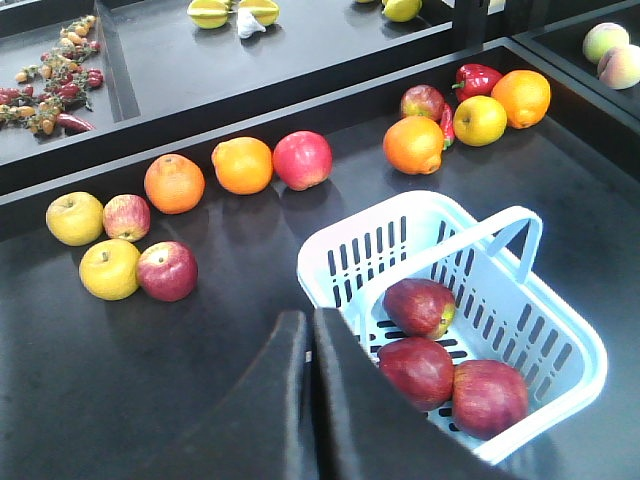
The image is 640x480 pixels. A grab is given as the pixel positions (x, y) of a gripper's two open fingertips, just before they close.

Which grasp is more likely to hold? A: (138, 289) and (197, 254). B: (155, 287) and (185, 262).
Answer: A

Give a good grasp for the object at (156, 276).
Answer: [[137, 289], [200, 258]]

